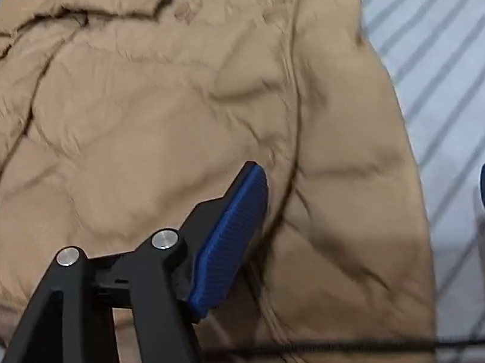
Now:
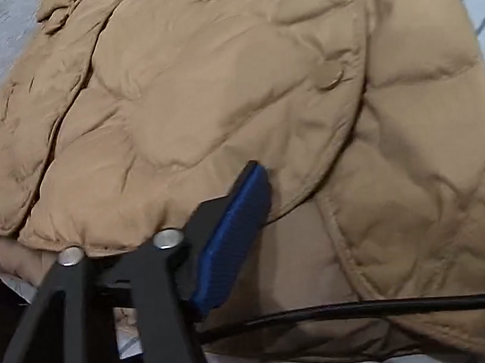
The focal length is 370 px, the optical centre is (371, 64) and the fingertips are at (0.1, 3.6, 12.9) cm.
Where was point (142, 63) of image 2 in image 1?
[82, 119]
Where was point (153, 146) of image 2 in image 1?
[94, 213]
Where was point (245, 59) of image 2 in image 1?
[181, 133]
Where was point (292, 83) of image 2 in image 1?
[226, 166]
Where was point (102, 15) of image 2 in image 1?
[43, 57]
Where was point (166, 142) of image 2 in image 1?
[106, 211]
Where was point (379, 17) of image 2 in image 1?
[311, 102]
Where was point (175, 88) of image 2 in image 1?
[114, 156]
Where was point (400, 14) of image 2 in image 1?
[331, 105]
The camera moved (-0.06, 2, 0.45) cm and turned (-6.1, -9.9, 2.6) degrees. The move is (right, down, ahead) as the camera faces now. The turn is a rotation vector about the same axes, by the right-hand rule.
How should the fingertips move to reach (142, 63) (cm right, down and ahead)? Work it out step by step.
In image 1: (82, 119)
Lens distortion: too large to triangulate
Estimated depth: about 18.3 cm
Right of the camera: about -13.2 cm
Down from the camera: about -0.1 cm
From the fingertips = (right, down, depth) - fingertips = (-13.2, -0.1, 18.3) - (0.1, 3.6, 12.9) = (-13.3, -3.7, 5.4) cm
Between the fingers? no
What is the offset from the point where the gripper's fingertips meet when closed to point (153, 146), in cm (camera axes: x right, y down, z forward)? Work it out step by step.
In image 1: (94, 213)
Lens distortion: too large to triangulate
Estimated depth: about 13.6 cm
Right of the camera: about -9.4 cm
Down from the camera: about 3.5 cm
From the fingertips = (right, down, depth) - fingertips = (-9.4, 3.5, 13.6) - (0.1, 3.6, 12.9) = (-9.5, -0.1, 0.7) cm
Between the fingers? no
